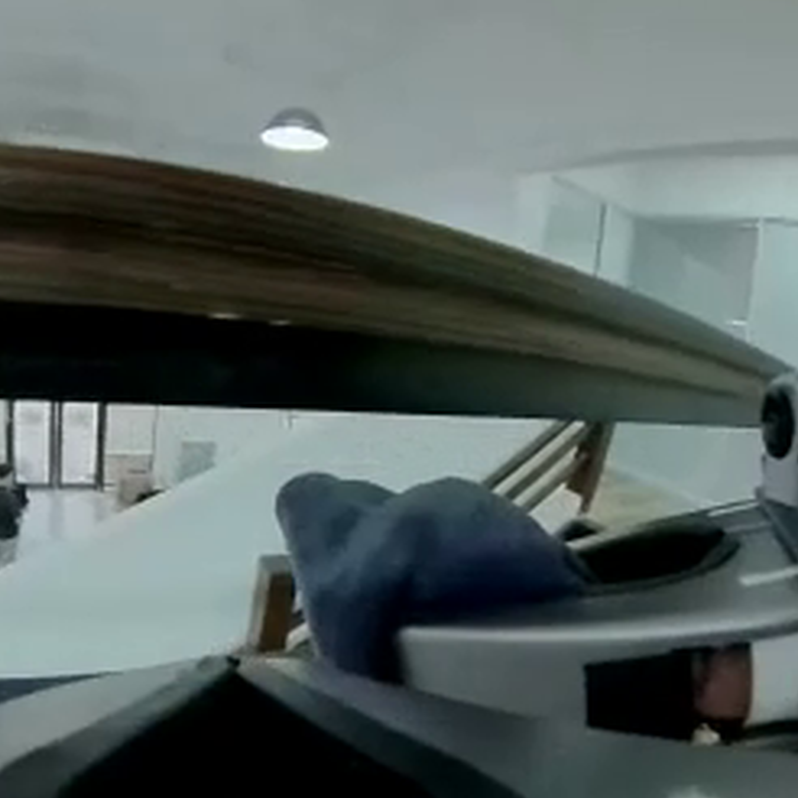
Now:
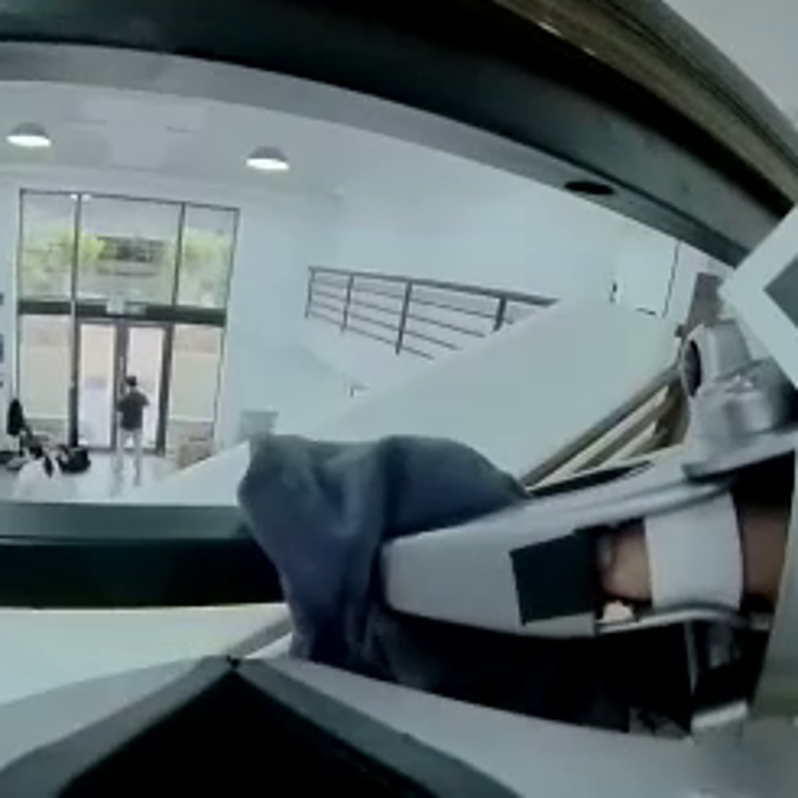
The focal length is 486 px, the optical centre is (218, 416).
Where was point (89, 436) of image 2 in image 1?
[26, 472]
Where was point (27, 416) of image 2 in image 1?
out of view
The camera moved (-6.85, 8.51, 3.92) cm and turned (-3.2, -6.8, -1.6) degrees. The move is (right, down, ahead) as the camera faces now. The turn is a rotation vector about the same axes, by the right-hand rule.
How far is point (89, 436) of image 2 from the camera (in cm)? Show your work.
In image 1: (26, 472)
Lens distortion: small
Without the rotation = (26, 472) rotated by (3.2, 6.8, 1.6) degrees = (90, 439)
Shift in y = 439 - 436 = 3 px, too small to triangulate
Depth ~ 822.1 cm
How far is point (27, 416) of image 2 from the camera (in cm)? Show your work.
In image 1: out of view, so can't triangulate
Depth ~ 790.3 cm
